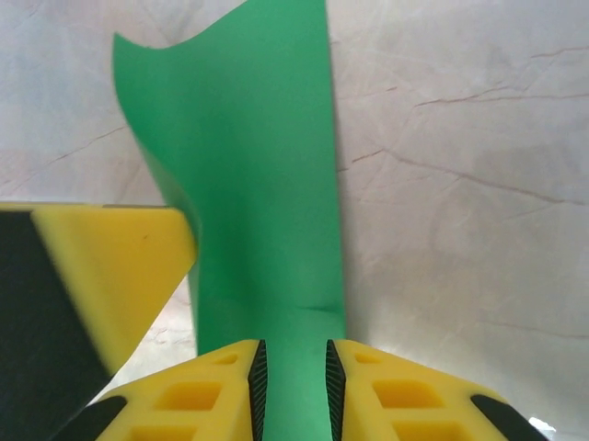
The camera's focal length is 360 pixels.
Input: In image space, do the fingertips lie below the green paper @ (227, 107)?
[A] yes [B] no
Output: A
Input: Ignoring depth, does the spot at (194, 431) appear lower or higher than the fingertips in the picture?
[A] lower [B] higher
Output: A
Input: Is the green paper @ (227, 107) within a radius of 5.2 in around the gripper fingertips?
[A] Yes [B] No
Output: A
